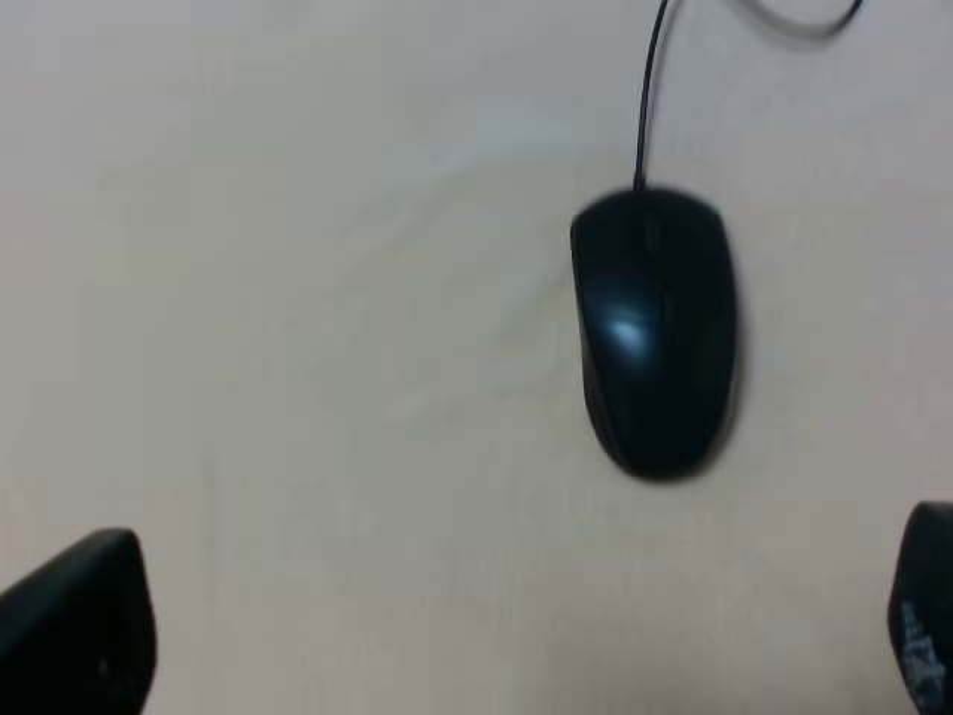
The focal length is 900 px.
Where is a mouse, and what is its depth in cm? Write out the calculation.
Position in the image: (655, 326)
Edge pixels: (645, 187), (675, 476)
Size in the image = sqrt((675 - 645)^2 + (476 - 187)^2) = 291 px
Actual size: about 11.0 cm
Distance from the camera = focal length * actual size / size in the image = 900 * 11.0 / 291 = 34.0 cm
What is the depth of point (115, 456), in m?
0.350
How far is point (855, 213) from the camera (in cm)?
36.0
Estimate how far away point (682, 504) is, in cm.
34.6
